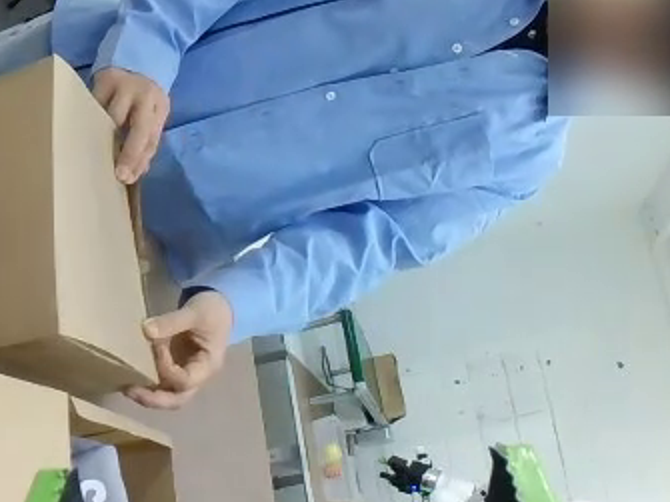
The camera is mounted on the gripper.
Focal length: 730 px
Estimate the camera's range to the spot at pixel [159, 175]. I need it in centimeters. 85.8 centimeters
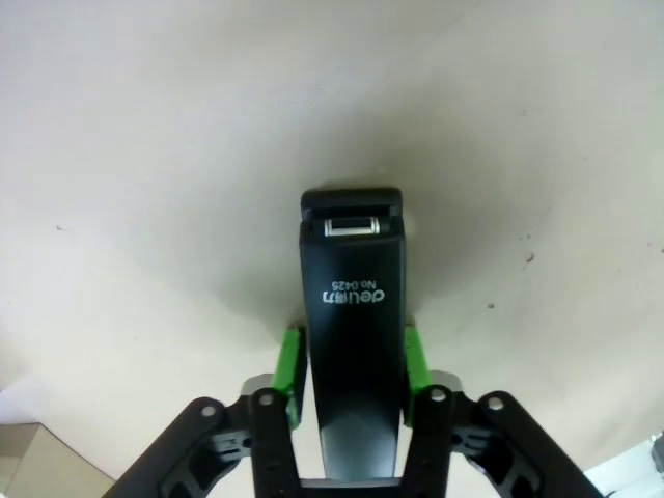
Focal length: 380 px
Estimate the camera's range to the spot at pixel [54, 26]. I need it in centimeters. 8.9 centimeters
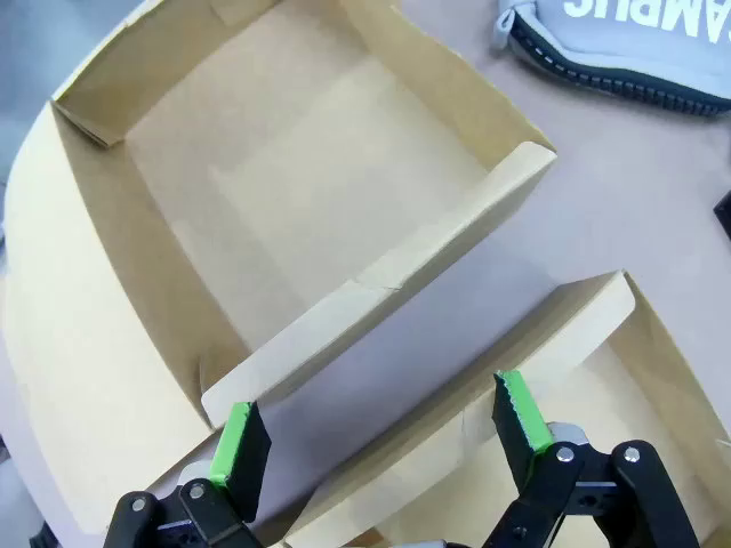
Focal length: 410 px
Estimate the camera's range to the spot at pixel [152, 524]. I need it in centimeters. 7.9 centimeters
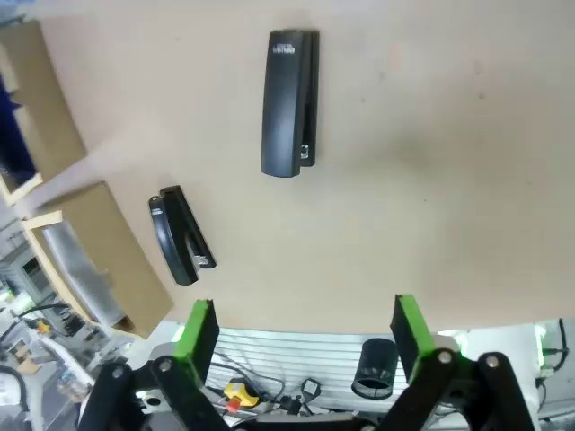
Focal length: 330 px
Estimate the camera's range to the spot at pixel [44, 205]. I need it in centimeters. 54.1 centimeters
